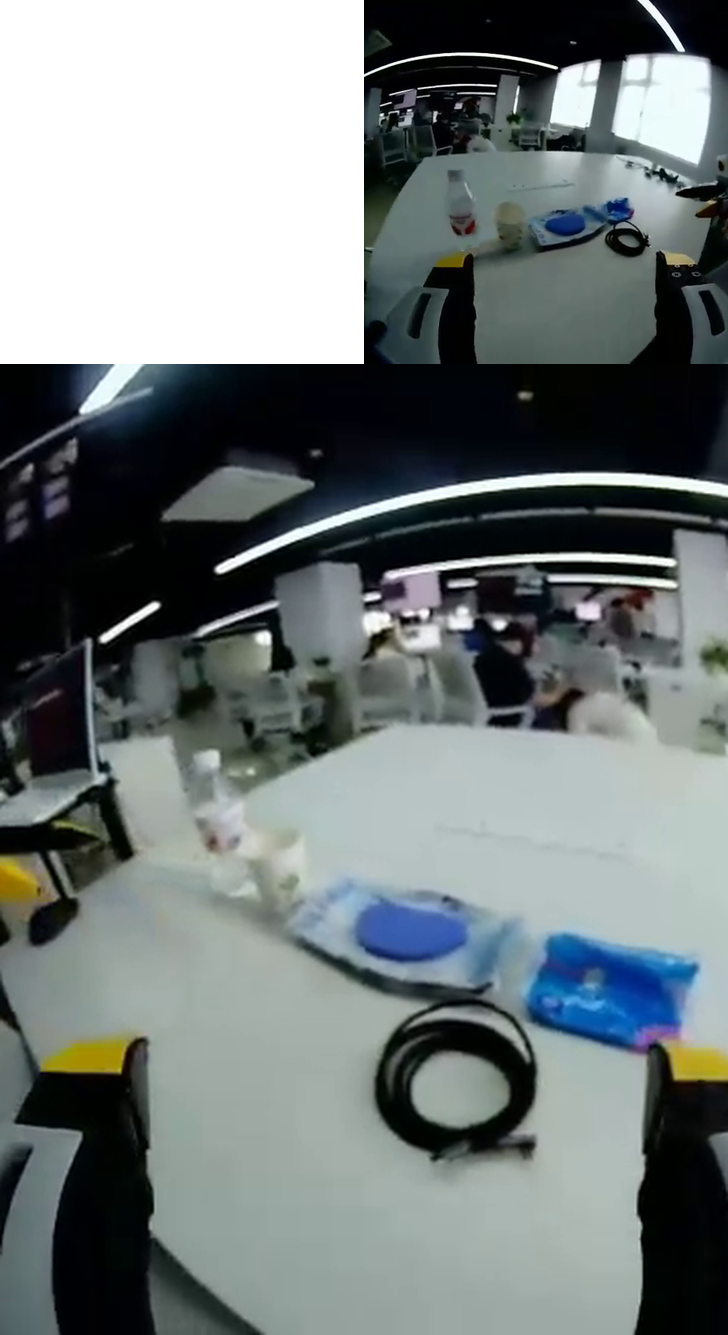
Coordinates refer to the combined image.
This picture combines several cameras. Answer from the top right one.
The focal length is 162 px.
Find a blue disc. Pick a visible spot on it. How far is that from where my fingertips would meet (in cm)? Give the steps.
Where the fingertips would meet: pixel (556, 248), depth ≈ 12.4 cm
Blue disc: pixel (565, 225), depth ≈ 39.3 cm
Forward = object depth − fingertip depth = 39.3 − 12.4 = 26.9 cm
Right of the fingertips ≈ 1.5 cm
Down from the fingertips ≈ 4.6 cm
Straight-line distance = √(forward² + right² + down²) = √(26.9² + 1.5² + 4.6²) = 27.3 cm
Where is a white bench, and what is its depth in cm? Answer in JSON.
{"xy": [552, 288], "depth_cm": 23.8}
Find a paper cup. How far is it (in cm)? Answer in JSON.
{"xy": [511, 225], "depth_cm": 26.7}
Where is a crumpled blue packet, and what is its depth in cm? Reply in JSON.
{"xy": [616, 209], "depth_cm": 50.8}
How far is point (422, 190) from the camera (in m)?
0.424
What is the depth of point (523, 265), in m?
0.275
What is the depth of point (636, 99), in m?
2.306
